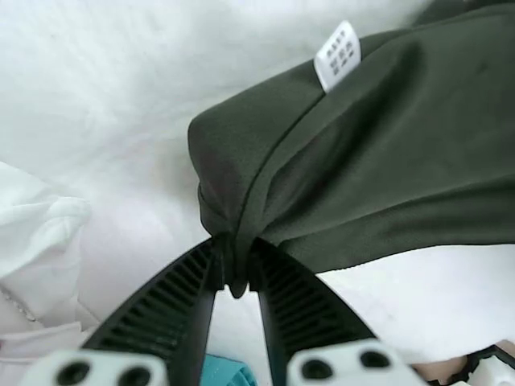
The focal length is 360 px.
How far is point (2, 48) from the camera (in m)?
0.14
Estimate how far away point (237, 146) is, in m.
0.13
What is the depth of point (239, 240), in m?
0.14
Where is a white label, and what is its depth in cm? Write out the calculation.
Pixel: (338, 55)
Edges: (320, 80), (356, 35)
Apparent span = √((356 - 320)² + (80 - 35)²) = 58 px
Real span ≈ 2.0 cm
Distance from the camera = focal length × real span / apparent span = 360 × 2.0 / 58 = 12.4 cm
